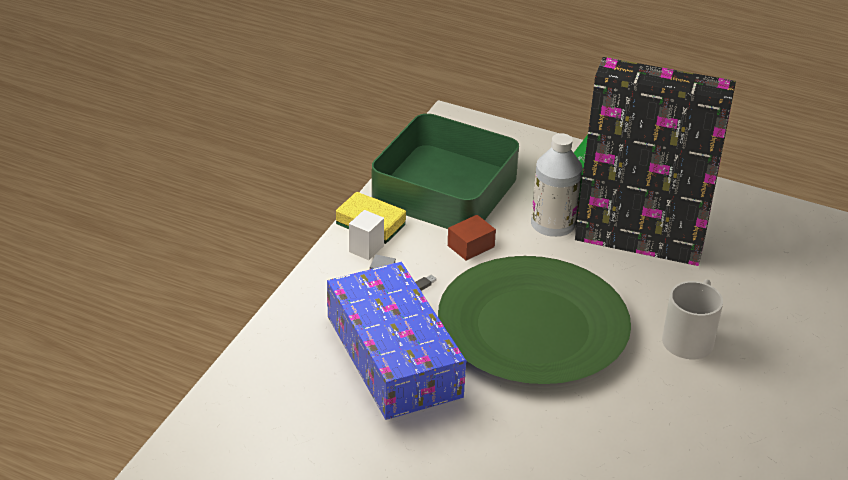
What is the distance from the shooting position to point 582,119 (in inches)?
146.27

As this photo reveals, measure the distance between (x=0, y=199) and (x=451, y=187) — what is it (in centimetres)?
158.2

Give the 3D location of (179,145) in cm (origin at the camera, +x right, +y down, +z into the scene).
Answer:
(-62.6, -24.2, 356.2)

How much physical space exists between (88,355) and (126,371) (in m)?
0.099

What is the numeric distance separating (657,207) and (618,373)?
0.280 m

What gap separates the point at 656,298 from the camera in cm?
199.8

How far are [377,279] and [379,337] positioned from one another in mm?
118

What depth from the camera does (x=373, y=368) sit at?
1.788 m

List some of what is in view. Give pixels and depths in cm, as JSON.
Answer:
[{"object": "sponge", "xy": [375, 207], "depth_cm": 210.2}, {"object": "box", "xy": [395, 340], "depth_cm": 181.1}]

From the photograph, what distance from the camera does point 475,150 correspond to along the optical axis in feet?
7.358

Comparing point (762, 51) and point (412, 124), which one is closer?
point (412, 124)

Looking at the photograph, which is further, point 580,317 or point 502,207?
point 502,207

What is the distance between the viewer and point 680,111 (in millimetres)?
1912

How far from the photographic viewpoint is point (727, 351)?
6.281 ft

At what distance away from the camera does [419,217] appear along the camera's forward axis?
2.124 meters

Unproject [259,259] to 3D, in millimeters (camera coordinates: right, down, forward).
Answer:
(-380, 45, 3210)

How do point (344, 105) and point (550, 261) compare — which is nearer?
point (550, 261)

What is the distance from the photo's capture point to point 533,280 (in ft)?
6.589
